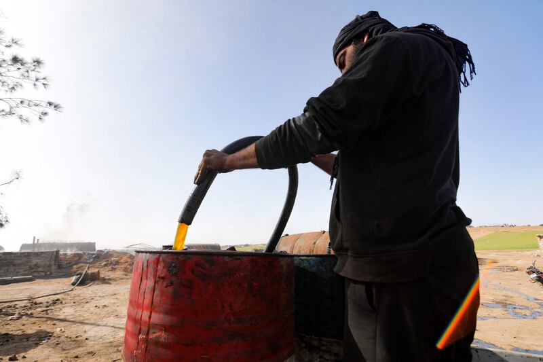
Question: Can you tell whether the dark jacket at column 386, row 156 is broader than 31 centimeters? True or false?
Answer: true

Question: Which one is more distant from the lens: the metal barrel at column 318, row 309 or the red barrel at column 210, row 306?
Answer: the metal barrel

